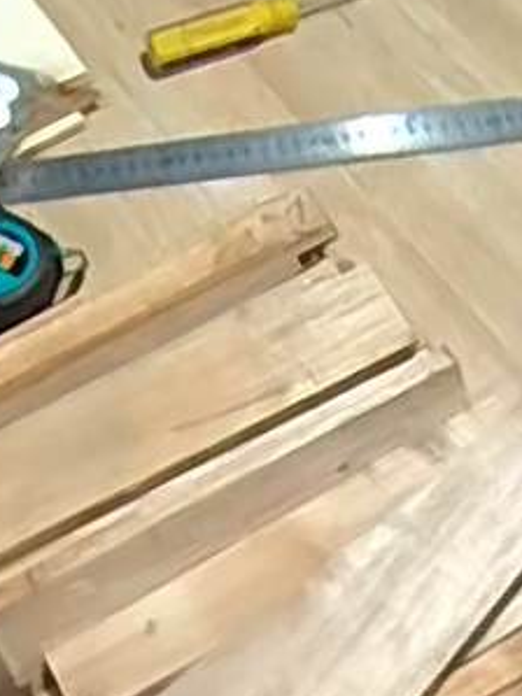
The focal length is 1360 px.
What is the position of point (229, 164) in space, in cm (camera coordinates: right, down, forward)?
(-1.7, -10.3, 75.5)

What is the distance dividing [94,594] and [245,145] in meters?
0.27

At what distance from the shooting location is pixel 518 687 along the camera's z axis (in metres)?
0.58

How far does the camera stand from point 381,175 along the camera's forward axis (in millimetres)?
751

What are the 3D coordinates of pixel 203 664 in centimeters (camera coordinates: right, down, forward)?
(-2.4, 12.7, 57.1)

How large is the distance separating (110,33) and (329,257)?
203mm

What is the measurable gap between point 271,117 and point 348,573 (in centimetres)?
31.1

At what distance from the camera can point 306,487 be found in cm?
63.5

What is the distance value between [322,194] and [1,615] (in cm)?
28.7

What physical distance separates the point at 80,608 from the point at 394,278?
0.24m

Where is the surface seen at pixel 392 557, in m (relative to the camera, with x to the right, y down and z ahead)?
(0.053, 0.084, 0.578)

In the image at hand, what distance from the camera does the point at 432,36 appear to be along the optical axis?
79.4cm

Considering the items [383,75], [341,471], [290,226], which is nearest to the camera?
[341,471]

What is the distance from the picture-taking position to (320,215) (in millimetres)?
718

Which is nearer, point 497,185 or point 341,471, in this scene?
point 341,471

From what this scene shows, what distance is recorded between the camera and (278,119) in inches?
30.85

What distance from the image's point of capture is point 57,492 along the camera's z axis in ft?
2.02

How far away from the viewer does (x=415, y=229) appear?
0.73 m

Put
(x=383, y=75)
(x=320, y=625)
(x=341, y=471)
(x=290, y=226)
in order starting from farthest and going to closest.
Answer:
1. (x=383, y=75)
2. (x=290, y=226)
3. (x=341, y=471)
4. (x=320, y=625)

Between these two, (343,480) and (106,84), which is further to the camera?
(106,84)

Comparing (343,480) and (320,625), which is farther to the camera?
(343,480)

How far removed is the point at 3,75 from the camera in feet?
2.41

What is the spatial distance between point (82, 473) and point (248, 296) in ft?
0.40
